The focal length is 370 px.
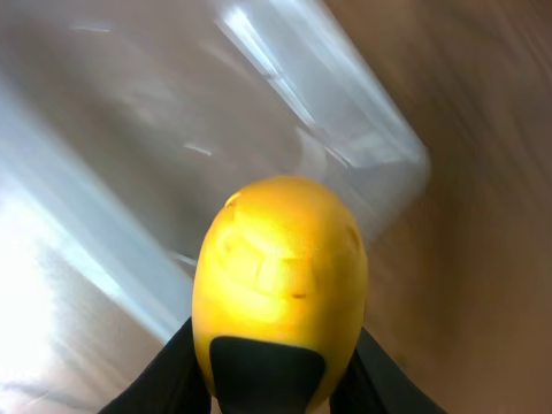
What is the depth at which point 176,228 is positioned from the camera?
0.295m

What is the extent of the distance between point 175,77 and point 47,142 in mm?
106

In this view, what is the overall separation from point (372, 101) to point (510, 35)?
0.150m

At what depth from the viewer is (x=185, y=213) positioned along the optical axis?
11.64 inches

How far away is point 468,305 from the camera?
0.359 meters

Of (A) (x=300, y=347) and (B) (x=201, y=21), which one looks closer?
(A) (x=300, y=347)

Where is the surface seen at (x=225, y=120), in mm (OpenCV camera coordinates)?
(-40, -69, 296)

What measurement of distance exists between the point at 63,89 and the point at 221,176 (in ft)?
0.435

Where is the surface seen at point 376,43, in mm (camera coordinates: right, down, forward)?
(86, -140, 319)

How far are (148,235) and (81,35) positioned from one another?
157mm

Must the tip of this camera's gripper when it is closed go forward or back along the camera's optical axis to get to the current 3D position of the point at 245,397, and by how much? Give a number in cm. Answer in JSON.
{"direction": "back", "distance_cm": 2.5}

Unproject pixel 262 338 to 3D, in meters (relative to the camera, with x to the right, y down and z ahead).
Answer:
(-0.002, 0.023, 0.064)

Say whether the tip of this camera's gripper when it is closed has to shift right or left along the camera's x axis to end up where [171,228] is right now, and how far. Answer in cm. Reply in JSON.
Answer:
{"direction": "left", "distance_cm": 8.0}

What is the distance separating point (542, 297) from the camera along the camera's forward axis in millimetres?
376

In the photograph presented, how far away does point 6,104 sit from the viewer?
0.860 ft

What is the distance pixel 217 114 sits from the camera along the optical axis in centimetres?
29.5

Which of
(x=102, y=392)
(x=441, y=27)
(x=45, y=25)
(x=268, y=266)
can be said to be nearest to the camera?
(x=268, y=266)

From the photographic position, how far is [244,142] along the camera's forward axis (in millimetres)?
301

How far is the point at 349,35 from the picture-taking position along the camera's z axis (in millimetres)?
313

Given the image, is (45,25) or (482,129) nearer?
(45,25)

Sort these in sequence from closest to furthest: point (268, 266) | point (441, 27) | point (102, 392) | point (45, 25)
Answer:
point (268, 266) < point (45, 25) < point (102, 392) < point (441, 27)

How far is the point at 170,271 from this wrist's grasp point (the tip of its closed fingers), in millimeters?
219

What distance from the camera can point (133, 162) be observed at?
11.19 inches

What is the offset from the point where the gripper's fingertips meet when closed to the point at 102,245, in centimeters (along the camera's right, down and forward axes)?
(-13.1, -0.5, 18.9)

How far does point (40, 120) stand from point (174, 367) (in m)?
0.271

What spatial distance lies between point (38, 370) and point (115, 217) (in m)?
0.133

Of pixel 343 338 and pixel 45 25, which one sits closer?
pixel 343 338
